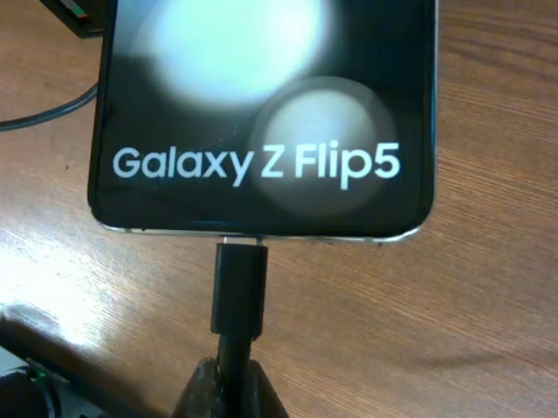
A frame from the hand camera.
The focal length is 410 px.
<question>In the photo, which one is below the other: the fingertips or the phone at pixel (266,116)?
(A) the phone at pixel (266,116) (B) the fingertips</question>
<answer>(B)</answer>
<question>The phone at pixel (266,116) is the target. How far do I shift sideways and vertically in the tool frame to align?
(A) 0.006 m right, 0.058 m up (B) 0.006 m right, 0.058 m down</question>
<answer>(A)</answer>
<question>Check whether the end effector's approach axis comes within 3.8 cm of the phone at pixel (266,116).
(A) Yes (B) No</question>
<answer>(B)</answer>
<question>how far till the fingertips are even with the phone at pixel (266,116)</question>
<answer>0.008 m</answer>
